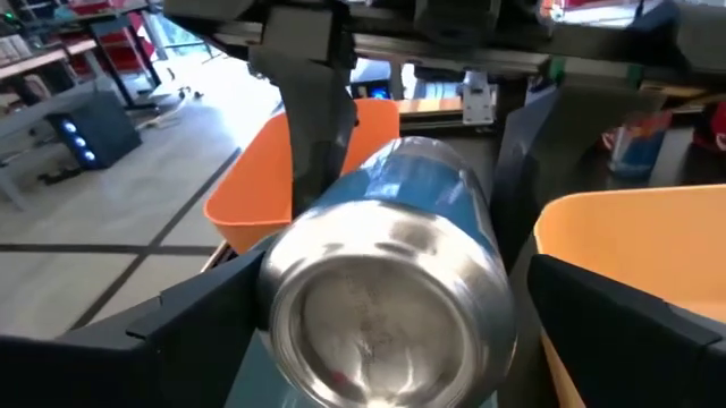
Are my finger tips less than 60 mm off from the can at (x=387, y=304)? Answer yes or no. yes
